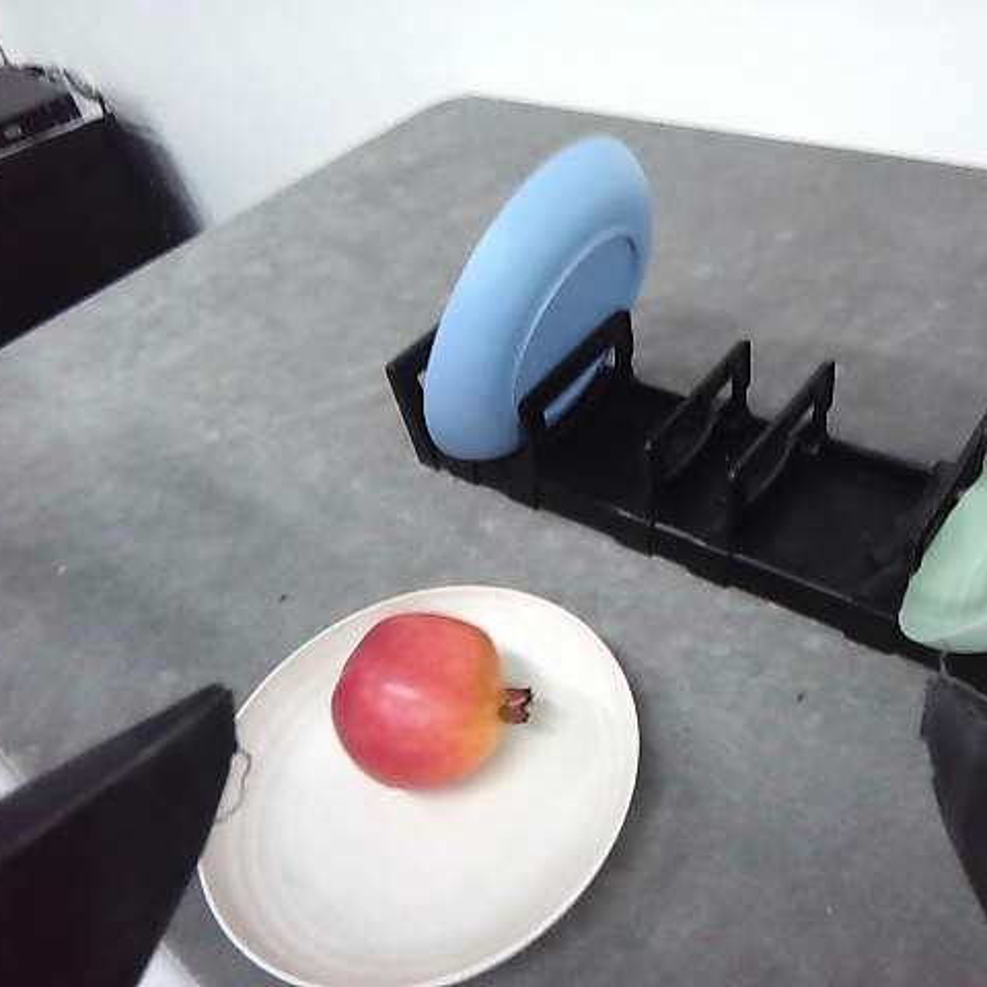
Camera-to-blue plate at x=558, y=262 range, in mm?

466 mm

check: width of the fruit < 60 mm? (Y/N)

N

From where this photo was taken, how far away is the white plate at x=344, y=879, in mm?

403 mm

Camera distance of the fruit, in mm?

398 mm

